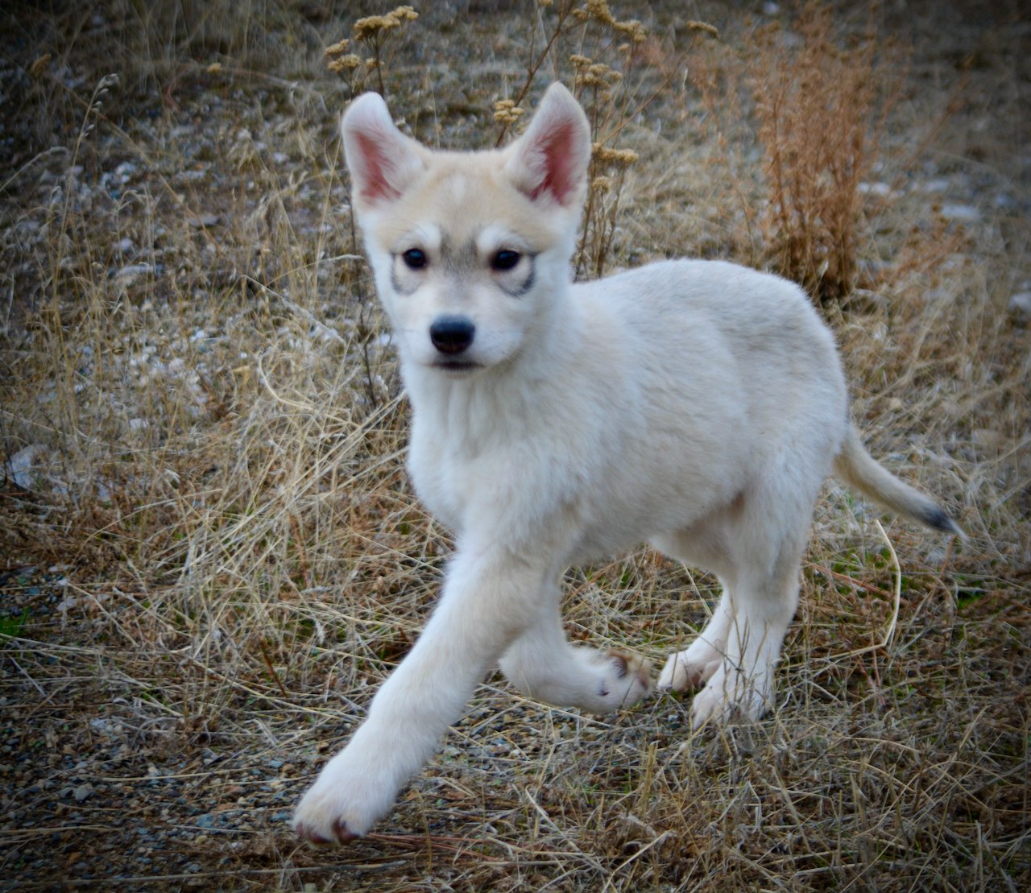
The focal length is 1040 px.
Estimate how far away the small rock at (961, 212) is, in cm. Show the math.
Opposite edges: (941, 210), (980, 215)
Actual size ≈ 26.3 cm
Size in pixels = √((980 - 941)² + (215 - 210)²) = 39 px
Distance = focal length · actual size / size in pixels = 1040 · 26.3 / 39 = 701.3 cm
